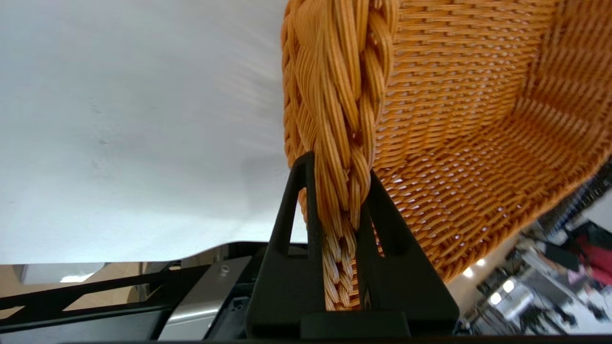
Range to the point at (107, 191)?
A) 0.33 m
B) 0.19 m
B) 0.19 m
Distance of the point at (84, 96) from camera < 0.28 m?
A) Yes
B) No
A) Yes
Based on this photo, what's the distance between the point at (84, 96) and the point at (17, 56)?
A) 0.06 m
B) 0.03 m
B) 0.03 m
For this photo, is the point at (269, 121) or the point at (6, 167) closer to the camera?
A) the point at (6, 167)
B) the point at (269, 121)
A) the point at (6, 167)
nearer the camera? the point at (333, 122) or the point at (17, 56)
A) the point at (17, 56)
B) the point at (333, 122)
B) the point at (333, 122)
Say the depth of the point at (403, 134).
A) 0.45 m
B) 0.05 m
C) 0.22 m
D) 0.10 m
C) 0.22 m
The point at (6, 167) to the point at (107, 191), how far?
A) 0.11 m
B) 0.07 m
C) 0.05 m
C) 0.05 m
